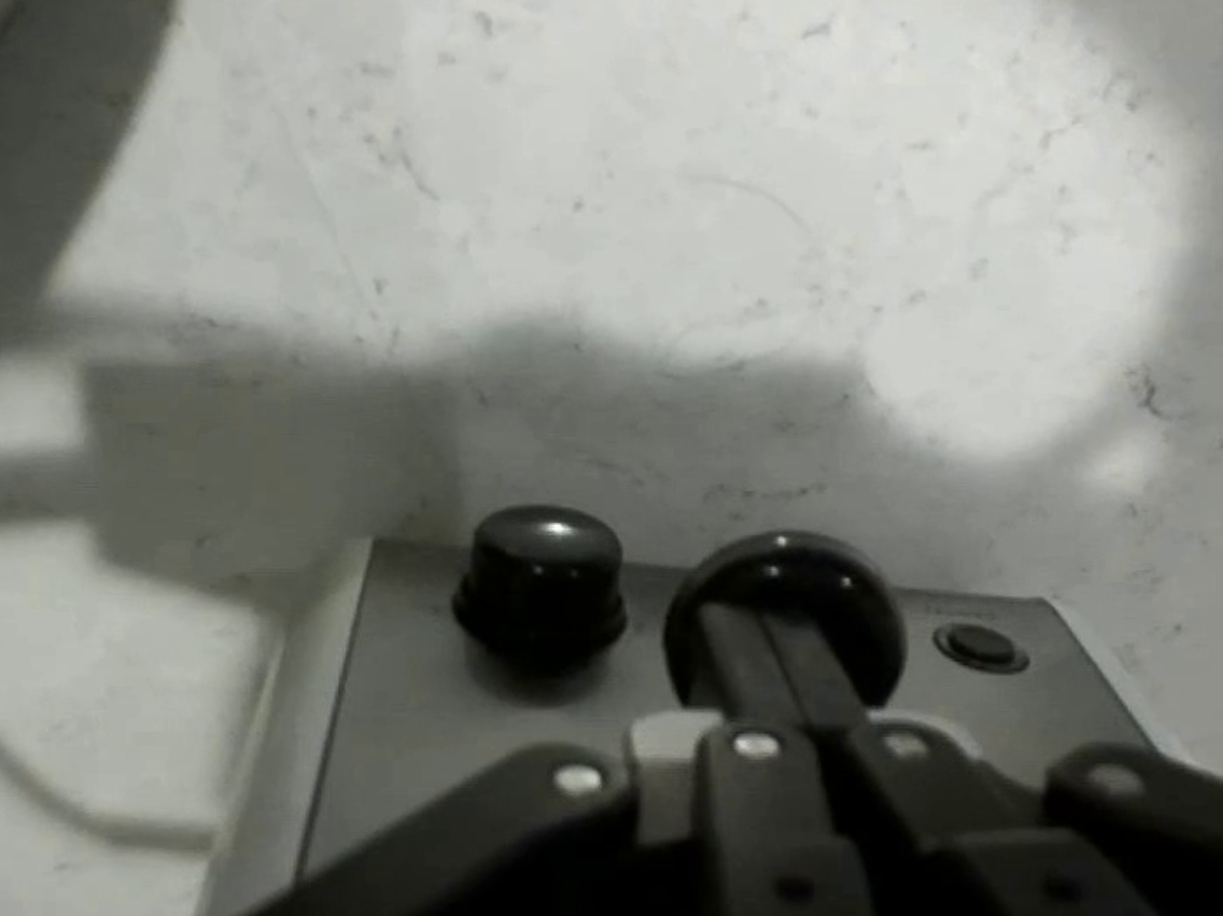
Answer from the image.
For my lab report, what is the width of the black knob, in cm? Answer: about 2.8 centimetres
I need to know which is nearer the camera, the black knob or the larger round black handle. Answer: the larger round black handle
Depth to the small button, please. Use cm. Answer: about 22.3 centimetres
